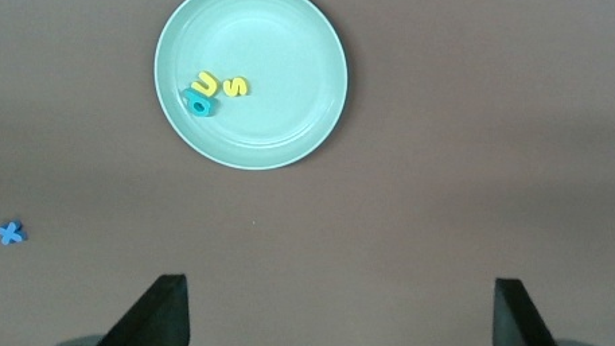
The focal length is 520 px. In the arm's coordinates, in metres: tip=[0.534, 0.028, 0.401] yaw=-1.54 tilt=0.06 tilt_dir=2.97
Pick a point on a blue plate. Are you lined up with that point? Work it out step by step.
Blue plate: pixel (252, 30)
Spot straight below the gripper: (370, 91)
Offset right in the picture ≈ -0.123 m
Offset up in the picture ≈ 0.067 m
Picture right, in the arm's axes = (cos(yaw), sin(yaw)) = (cos(-1.54), sin(-1.54)) = (0.031, -1.000)
Picture up, in the arm's axes = (-sin(yaw), cos(yaw)) = (1.000, 0.031)
Move = offset right * picture right + offset up * picture up = -0.123 * (0.031, -1.000) + 0.067 * (1.000, 0.031) = (0.063, 0.125) m
New position = tip + move = (0.534, 0.028) + (0.063, 0.125) = (0.597, 0.153) m
Length of the move = sqrt(0.063^2 + 0.125^2) = 0.140 m
Lined up (within 0.02 m)? 0.140 >= 0.02, so no
